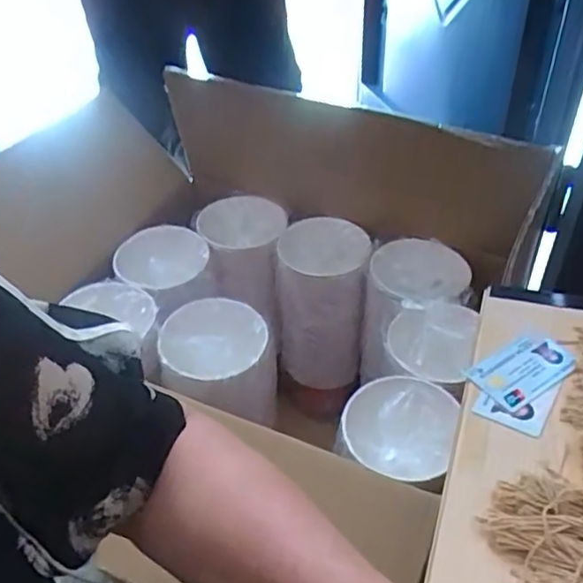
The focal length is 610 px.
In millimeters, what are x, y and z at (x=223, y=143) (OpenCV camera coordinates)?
(-131, -288, 1206)

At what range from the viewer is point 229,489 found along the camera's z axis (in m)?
0.310

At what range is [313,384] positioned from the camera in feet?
4.169

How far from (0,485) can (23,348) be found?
0.073 meters

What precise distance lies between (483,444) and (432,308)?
52.4 centimetres

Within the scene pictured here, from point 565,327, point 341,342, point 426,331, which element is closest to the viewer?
point 565,327

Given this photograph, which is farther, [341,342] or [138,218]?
[138,218]

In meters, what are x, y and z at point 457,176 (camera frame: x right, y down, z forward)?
(0.265, -0.184, 0.969)

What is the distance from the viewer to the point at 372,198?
3.707 ft

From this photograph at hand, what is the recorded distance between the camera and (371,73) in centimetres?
191.3

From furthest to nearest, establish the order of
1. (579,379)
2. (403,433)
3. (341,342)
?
(341,342) → (403,433) → (579,379)

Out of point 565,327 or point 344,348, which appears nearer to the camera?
point 565,327

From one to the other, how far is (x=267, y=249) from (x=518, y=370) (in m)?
0.689

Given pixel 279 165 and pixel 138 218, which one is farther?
pixel 138 218

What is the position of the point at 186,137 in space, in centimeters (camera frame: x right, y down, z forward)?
(-20.9, -30.9, 124.6)

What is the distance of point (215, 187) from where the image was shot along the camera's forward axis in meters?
1.303

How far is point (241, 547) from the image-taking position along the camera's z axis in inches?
11.30

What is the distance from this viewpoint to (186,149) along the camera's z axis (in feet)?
4.167

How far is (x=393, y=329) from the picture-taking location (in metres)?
0.992

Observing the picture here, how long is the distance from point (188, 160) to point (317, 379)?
20.69 inches

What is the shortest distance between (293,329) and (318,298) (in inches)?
4.57

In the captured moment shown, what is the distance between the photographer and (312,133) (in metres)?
1.093

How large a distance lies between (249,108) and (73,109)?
18.15 inches
